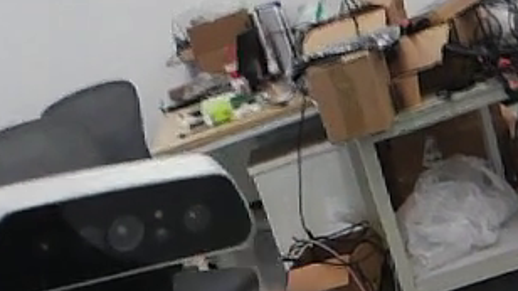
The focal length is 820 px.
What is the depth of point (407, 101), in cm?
221.1
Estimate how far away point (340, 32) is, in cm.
249.4
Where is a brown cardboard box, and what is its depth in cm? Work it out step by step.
Position in the image: (348, 88)
Opposite edges: (342, 58), (364, 134)
Apparent span = √((364 − 342)² + (134 − 58)²) = 79 px
True span ≈ 19.9 cm
Distance from the camera = focal length × true span / apparent span = 820 × 19.9 / 79 = 206.6 cm
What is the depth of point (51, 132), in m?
2.431
